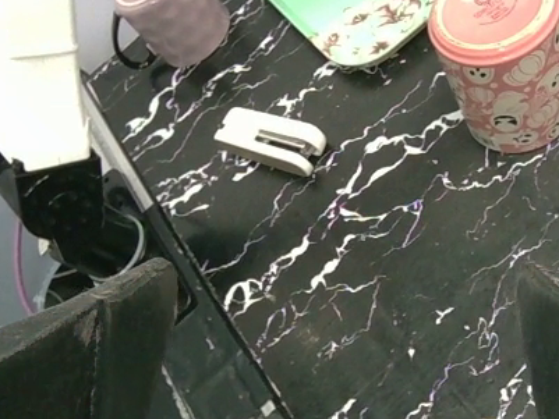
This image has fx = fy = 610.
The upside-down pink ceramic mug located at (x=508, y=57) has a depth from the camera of 0.347 m.
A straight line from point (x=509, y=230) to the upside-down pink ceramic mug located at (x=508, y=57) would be 0.130 m long.
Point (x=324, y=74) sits 0.568 m from the camera.
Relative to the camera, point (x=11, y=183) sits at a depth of 0.465 m.
